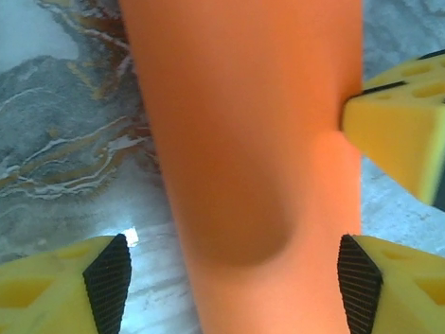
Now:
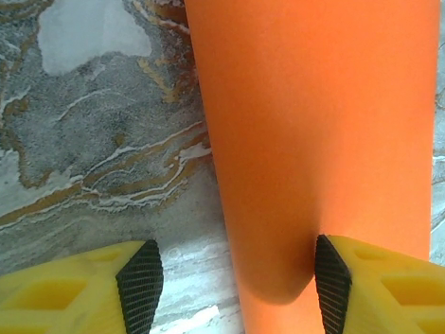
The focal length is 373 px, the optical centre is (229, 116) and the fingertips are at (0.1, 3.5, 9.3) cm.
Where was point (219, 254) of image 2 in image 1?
[151, 237]
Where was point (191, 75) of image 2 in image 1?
[115, 75]
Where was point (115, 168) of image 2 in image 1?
[49, 159]
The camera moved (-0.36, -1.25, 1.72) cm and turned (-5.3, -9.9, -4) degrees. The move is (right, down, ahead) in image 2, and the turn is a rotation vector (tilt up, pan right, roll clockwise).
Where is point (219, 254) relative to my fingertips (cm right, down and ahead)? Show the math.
In image 1: (151, 237)
Lens distortion: small
Corrected for the turn = (151, 237) rotated by (5.3, 9.9, 4) degrees = (211, 194)
Disparity in y = 194 - 254 = -60 px
Pixels from centre = 194 - 116 = 78 px
Depth = (focal length * move down - pixels from centre * move ahead) / disparity = (373 * (-1.25) - 78 * 1.72) / (-60) = (-466.25 - 134.16) / (-60) = -600.41 / (-60) = 10.0 cm
Right of the camera = (x - centre x) * depth / focal length = (219 - 229) * 10.0 / 373 = -0.3 cm
Down from the camera = (y - centre y) * depth / focal length = (254 - 116) * 10.0 / 373 = 3.7 cm
Offset = (right, down, depth) - fingertips = (-0.3, 3.7, 10.0) - (0.1, 3.5, 9.3) = (-0.4, 0.2, 0.7) cm
Between the fingers? maybe
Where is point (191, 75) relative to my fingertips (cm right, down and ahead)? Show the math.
In image 1: (115, 75)
Lens distortion: small
Corrected for the turn = (115, 75) rotated by (5.3, 9.9, 4) degrees = (186, 36)
Disparity in y = 36 - 75 = -39 px
Pixels from centre = 36 - 116 = -80 px
Depth = (focal length * move down - pixels from centre * move ahead) / disparity = (373 * (-1.25) - (-80) * 1.72) / (-39) = (-466.25 - (-137.6)) / (-39) = -328.65 / (-39) = 8.4 cm
Right of the camera = (x - centre x) * depth / focal length = (191 - 229) * 8.4 / 373 = -0.9 cm
Down from the camera = (y - centre y) * depth / focal length = (75 - 116) * 8.4 / 373 = -0.9 cm
Offset = (right, down, depth) - fingertips = (-0.9, -0.9, 8.4) - (0.1, 3.5, 9.3) = (-1.0, -4.4, -0.9) cm
Between the fingers? no
